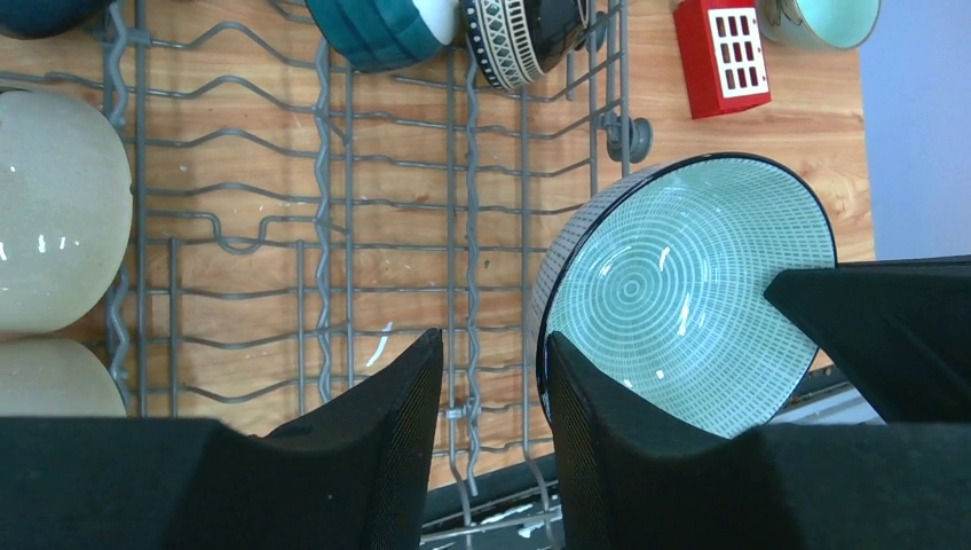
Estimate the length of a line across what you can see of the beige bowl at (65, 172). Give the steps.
True size: about 10.1 cm
Edges: (66, 97), (66, 324)
Size in the image = 324 - 97 = 227 px
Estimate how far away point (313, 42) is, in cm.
32.0
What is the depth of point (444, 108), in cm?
35.4
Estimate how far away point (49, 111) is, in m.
0.205
